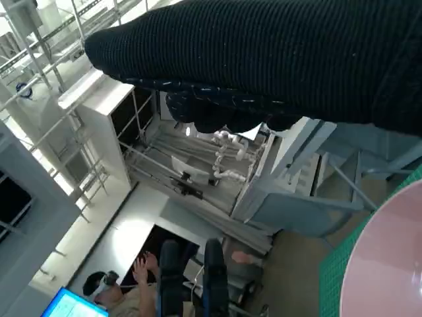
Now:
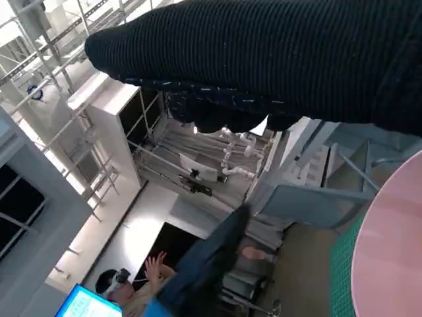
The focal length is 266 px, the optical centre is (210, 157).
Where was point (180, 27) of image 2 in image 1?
moved
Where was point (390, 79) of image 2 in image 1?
on the gripper
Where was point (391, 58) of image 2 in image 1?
on the gripper
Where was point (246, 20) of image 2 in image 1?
moved
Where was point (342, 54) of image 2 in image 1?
on the gripper
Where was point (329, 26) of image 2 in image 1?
on the gripper
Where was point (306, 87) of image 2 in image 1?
on the gripper
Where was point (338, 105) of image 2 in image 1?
on the gripper
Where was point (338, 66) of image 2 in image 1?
on the gripper
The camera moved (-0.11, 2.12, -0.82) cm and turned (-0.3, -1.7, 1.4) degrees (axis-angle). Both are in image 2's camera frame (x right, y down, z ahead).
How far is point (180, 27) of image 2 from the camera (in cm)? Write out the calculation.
Same point in image 1: it moved, so can't triangulate
Depth by eye ≈ 8.7 cm
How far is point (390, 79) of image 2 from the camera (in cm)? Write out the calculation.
Same point in image 1: it moves with the camera, so can't triangulate
Depth by eye ≈ 6.6 cm
